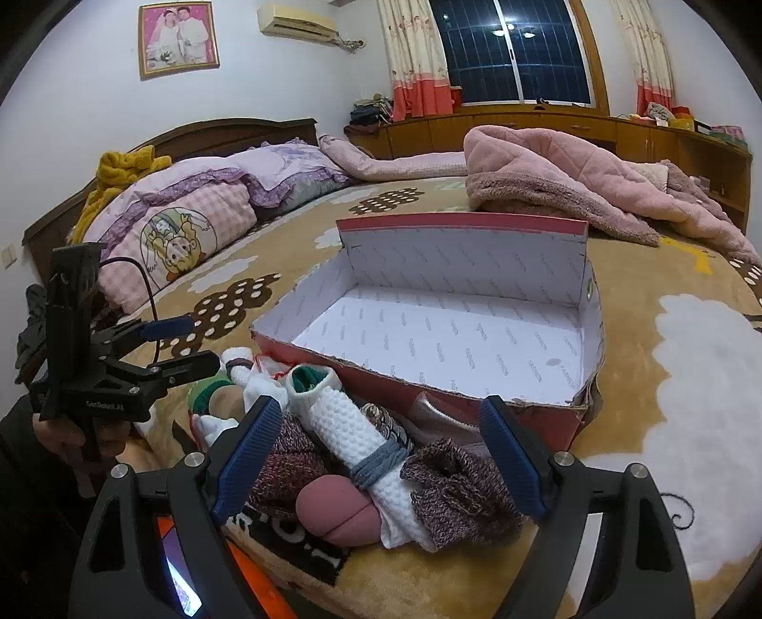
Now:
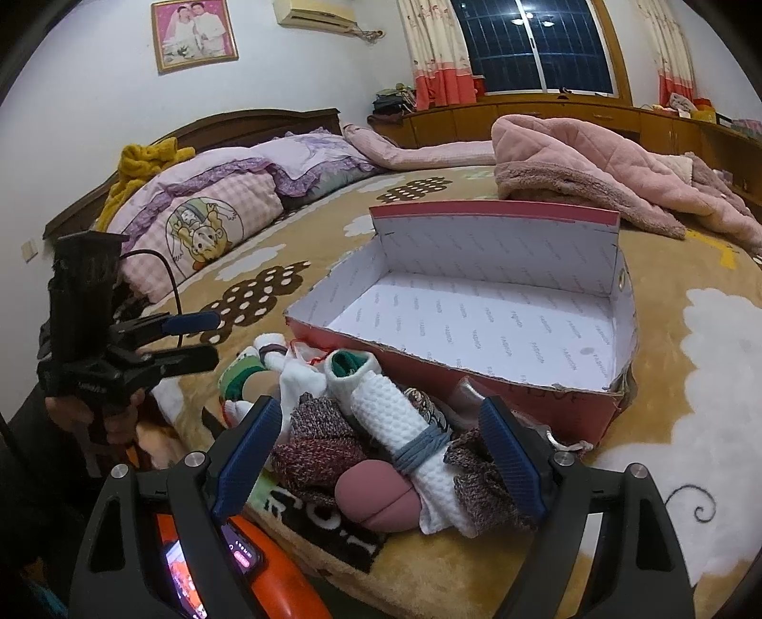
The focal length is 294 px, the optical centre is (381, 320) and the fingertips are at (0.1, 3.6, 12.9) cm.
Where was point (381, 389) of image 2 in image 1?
[338, 405]
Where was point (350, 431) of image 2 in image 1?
[311, 445]
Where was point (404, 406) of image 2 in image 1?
[360, 422]
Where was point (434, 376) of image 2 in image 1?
[392, 391]
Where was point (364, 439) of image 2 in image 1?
[325, 454]
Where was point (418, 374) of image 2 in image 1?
[376, 390]
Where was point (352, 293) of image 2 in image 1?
[318, 306]
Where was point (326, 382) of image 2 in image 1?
[287, 397]
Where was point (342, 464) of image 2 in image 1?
[302, 479]
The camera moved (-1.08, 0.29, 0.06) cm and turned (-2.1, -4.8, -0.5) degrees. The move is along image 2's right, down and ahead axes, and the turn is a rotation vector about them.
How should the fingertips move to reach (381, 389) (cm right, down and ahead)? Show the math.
In image 1: (338, 405)
Lens distortion: too large to triangulate
Depth: about 15.3 cm
Right of the camera = (x - centre x) * depth / focal length = (381 - 381) * 15.3 / 294 = 0.0 cm
Down from the camera = (y - centre y) * depth / focal length = (389 - 320) * 15.3 / 294 = 3.6 cm
From the fingertips = (right, down, depth) - fingertips = (0.0, 3.6, 15.3) - (0.1, 3.6, 12.9) = (-0.1, 0.0, 2.4) cm
Would closing now pinch that exact spot? no
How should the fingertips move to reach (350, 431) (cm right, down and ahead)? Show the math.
In image 1: (311, 445)
Lens distortion: too large to triangulate
Depth: about 17.1 cm
Right of the camera: about -1.9 cm
Down from the camera: about 6.8 cm
From the fingertips = (right, down, depth) - fingertips = (-1.9, 6.8, 17.1) - (0.1, 3.6, 12.9) = (-2.0, 3.2, 4.2) cm
Would closing now pinch that exact spot? no
